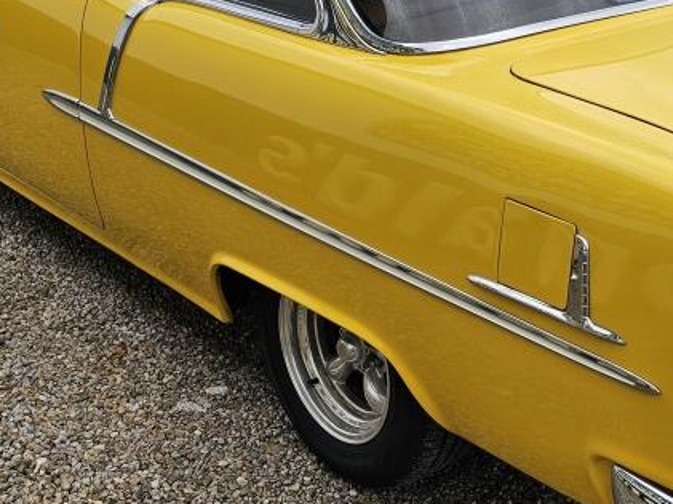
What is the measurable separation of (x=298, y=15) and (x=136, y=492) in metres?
1.30

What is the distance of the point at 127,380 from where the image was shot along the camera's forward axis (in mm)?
3470

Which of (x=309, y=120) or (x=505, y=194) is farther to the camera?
(x=309, y=120)

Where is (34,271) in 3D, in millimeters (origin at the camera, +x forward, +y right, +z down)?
(4209, -1093, 66)

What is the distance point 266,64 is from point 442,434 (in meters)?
0.97

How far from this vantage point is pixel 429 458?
2.61m

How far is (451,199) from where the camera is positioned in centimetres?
210

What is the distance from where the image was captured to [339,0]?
246 cm

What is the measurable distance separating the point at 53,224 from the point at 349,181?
2.53m

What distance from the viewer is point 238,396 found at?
334cm

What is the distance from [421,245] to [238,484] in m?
1.05

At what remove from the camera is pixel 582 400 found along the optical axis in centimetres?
196

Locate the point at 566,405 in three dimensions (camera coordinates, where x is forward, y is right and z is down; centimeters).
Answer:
(200, 44, 29)

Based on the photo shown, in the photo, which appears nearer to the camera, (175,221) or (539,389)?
(539,389)

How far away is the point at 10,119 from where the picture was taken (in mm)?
3866

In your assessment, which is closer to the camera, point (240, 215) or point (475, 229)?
point (475, 229)

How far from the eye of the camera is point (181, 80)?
2.85m

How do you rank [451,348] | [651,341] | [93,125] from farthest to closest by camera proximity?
[93,125] → [451,348] → [651,341]

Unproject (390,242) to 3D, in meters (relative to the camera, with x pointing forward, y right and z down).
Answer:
(2.29, 0.12, -0.02)

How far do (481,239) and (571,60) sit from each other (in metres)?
0.50

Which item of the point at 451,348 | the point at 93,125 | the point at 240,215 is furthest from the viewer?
the point at 93,125

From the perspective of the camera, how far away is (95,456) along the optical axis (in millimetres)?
3091

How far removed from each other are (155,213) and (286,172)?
0.73 m
